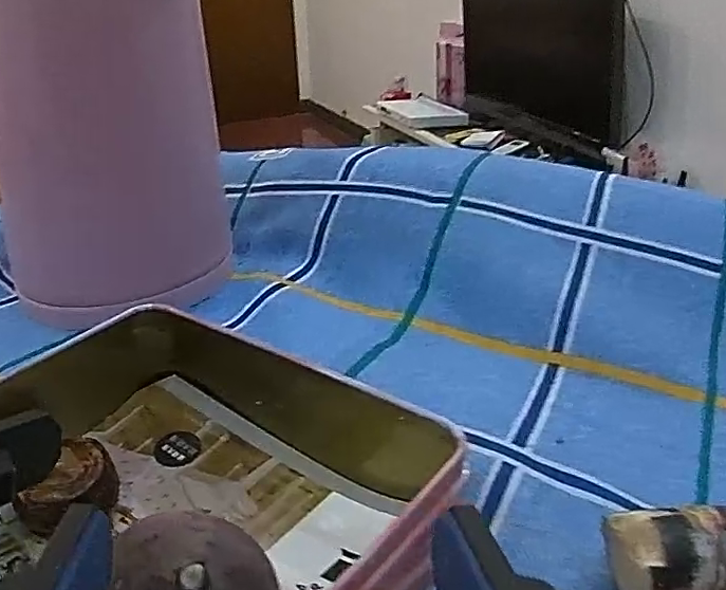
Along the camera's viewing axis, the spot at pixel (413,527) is 0.157 m out.
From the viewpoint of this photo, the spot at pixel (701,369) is 0.276 m away.
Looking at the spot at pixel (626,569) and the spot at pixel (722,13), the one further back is the spot at pixel (722,13).
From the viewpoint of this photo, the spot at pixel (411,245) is 0.361 m away.
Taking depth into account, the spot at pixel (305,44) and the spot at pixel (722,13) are 3.332 m apart.
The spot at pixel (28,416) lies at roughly 0.137 m from the camera.
